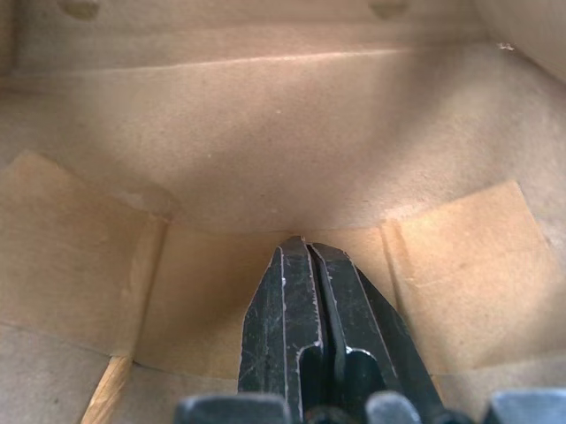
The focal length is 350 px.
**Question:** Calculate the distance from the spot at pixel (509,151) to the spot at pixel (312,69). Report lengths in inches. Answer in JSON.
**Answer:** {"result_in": 2.4}

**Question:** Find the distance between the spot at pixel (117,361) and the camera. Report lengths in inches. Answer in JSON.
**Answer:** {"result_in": 3.7}

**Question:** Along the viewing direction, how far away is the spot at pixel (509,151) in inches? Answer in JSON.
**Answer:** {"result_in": 3.8}

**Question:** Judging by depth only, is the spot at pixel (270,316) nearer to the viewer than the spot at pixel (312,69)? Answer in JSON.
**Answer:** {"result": true}

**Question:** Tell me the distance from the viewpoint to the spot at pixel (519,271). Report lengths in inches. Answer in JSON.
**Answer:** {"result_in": 3.5}

